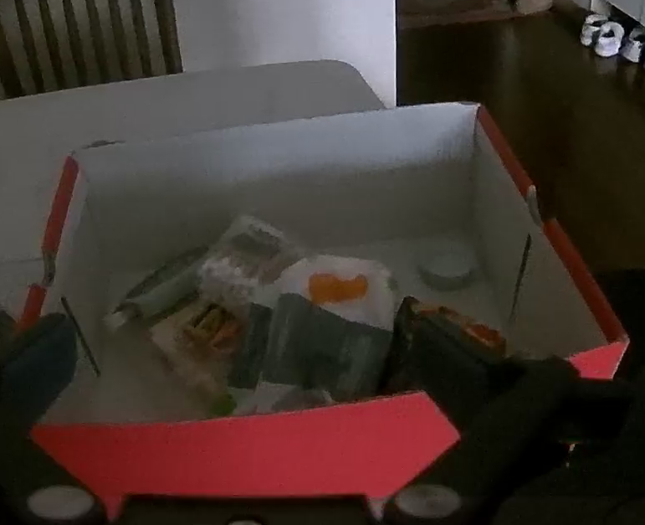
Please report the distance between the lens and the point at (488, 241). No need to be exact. Roughly 42 cm.
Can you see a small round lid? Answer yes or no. Yes.
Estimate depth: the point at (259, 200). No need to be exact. Roughly 42 cm.
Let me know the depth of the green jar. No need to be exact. Can't see any green jar.
